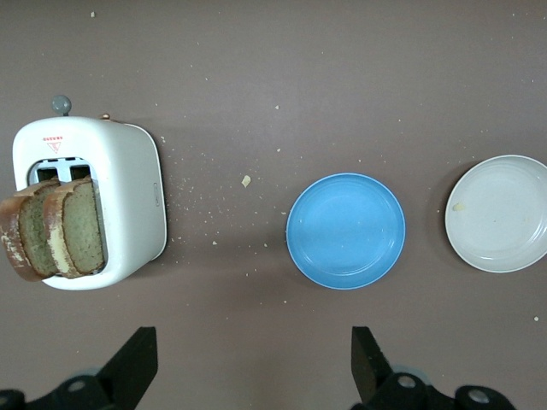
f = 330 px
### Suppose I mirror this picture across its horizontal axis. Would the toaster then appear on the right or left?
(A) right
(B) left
B

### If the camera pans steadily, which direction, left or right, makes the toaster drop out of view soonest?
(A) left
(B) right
B

